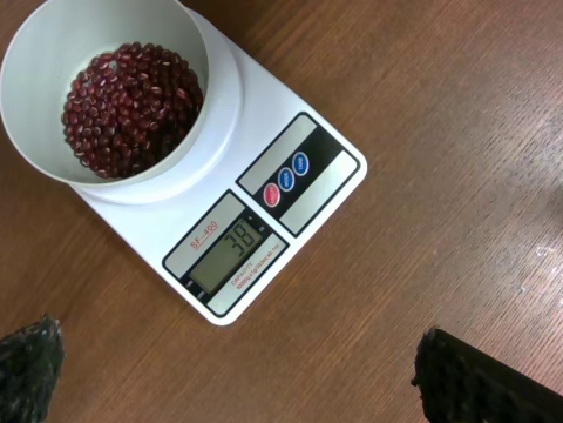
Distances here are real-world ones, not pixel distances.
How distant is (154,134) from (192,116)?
2.6 centimetres

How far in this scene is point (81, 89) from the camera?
23.5 cm

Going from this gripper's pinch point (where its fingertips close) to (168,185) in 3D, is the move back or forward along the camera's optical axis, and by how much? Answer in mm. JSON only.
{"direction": "forward", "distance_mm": 143}

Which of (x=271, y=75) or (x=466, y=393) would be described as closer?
(x=466, y=393)

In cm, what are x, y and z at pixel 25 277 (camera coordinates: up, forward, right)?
(-4.9, 26.5, -19.1)

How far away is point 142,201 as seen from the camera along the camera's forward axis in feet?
0.784

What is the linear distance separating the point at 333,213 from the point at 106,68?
18.1 cm

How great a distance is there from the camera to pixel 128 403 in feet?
0.832

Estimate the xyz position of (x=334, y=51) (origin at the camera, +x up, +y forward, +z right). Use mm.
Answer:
(122, 294, 40)

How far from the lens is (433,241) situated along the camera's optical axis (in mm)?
274

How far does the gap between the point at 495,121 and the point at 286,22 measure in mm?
171

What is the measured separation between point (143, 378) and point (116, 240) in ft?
0.327

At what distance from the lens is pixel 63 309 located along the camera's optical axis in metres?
0.262

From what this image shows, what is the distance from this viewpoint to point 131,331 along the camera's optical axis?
0.261m

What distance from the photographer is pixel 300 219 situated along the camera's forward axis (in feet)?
0.847

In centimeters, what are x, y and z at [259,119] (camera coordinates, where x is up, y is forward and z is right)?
(6.3, 26.0, -1.5)

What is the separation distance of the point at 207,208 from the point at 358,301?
0.398 feet

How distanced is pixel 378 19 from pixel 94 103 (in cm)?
21.8

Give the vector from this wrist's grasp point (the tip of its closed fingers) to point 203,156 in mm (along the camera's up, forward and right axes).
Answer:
(69, 147, -40)

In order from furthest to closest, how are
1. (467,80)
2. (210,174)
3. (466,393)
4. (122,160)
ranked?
(467,80) → (210,174) → (122,160) → (466,393)

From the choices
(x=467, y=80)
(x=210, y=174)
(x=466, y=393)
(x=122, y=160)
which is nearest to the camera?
(x=466, y=393)

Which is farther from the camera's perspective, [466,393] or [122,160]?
[122,160]

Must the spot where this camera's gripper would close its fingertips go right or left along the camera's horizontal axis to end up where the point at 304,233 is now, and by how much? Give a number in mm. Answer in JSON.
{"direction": "right", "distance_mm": 25}

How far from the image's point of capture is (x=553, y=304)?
27.0cm

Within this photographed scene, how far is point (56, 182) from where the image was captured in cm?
27.6

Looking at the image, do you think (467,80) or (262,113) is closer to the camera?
(262,113)

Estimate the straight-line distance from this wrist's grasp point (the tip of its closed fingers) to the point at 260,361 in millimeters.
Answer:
179
